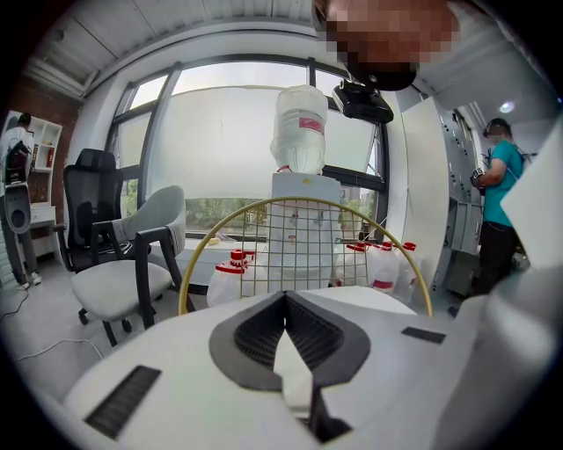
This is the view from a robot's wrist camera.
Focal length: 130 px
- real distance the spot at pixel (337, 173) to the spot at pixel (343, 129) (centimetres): 58
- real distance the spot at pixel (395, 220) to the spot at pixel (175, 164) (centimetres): 231
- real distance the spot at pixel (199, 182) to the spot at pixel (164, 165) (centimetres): 48
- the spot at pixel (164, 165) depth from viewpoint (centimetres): 103
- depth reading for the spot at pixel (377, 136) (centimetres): 119
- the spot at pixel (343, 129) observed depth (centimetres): 119
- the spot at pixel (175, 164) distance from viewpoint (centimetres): 106
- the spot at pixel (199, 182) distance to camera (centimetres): 113
